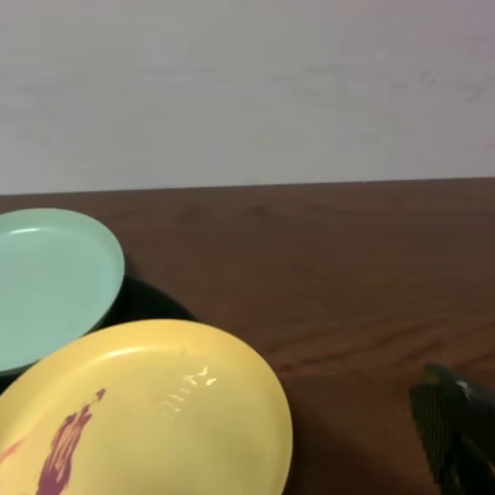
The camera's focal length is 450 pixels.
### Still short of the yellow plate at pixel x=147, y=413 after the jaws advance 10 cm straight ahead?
yes

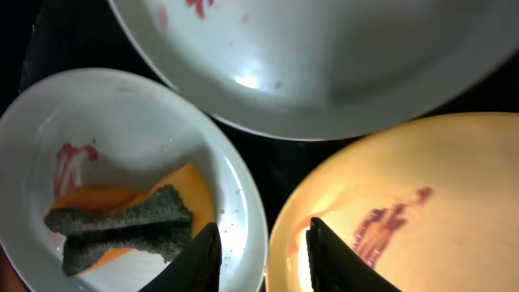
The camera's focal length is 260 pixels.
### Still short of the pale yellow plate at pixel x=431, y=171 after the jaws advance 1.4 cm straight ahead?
yes

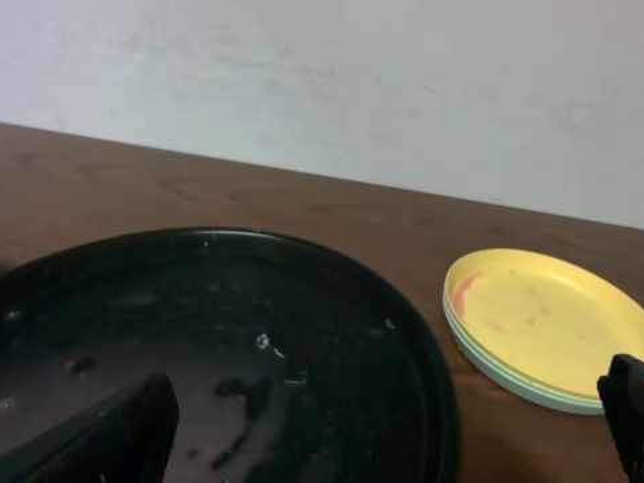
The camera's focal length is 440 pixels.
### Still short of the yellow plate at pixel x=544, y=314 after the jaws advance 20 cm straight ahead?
yes

